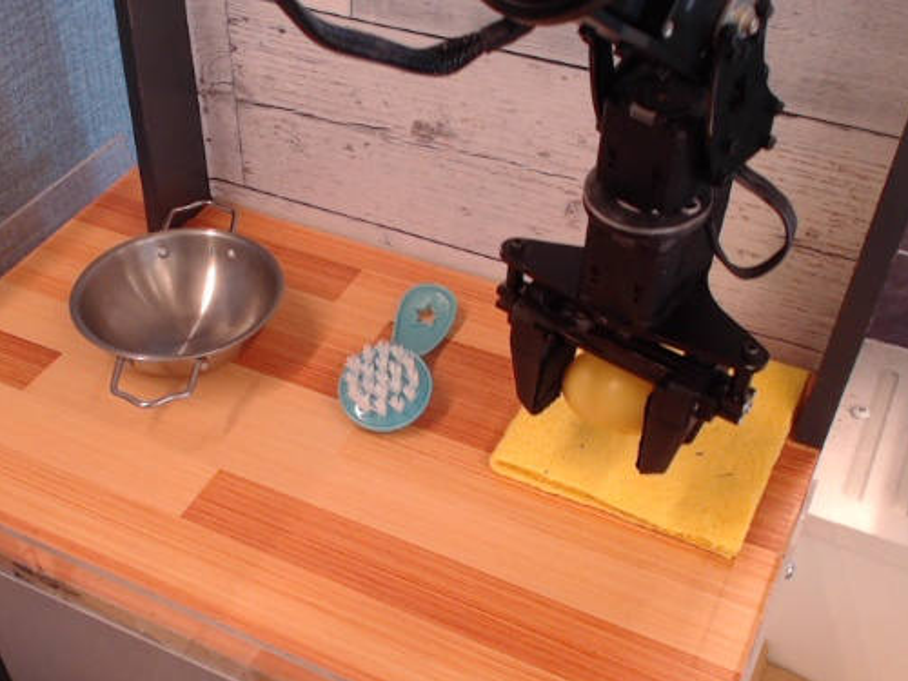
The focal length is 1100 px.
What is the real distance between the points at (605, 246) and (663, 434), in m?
0.075
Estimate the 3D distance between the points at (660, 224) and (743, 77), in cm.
5.1
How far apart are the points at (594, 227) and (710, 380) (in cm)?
6.7
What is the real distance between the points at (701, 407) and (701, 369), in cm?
1.4
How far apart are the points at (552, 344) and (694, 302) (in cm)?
5.6
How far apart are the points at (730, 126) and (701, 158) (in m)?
0.015
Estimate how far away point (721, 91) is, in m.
0.298
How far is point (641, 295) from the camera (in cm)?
36.2
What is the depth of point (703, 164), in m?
0.322
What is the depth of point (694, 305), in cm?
38.0
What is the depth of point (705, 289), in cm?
38.5
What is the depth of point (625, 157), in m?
0.333
